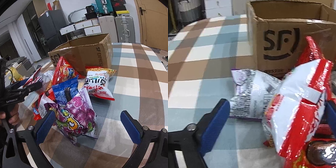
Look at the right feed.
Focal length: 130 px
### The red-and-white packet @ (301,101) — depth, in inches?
4.1 inches, roughly.

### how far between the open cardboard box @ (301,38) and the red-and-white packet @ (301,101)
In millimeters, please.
Just about 130 millimeters.

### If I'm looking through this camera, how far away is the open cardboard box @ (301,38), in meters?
Its depth is about 0.191 meters.

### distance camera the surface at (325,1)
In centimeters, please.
197.8 centimeters.

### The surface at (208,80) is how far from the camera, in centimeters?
Estimated at 27.3 centimeters.

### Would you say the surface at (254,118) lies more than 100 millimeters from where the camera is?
yes

